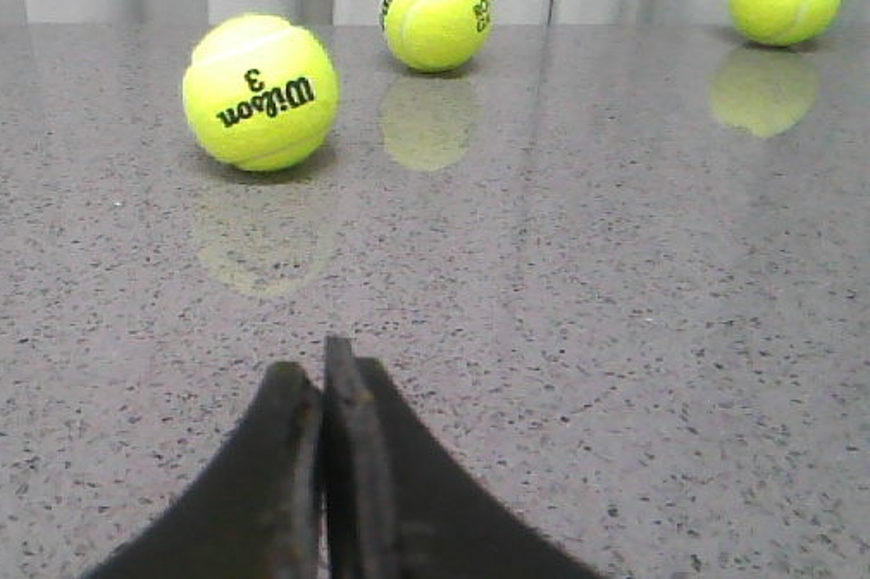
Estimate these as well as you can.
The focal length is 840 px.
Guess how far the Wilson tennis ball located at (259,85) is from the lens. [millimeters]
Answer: The Wilson tennis ball located at (259,85) sits about 359mm away.
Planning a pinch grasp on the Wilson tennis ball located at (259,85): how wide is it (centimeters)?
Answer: Something like 6.8cm.
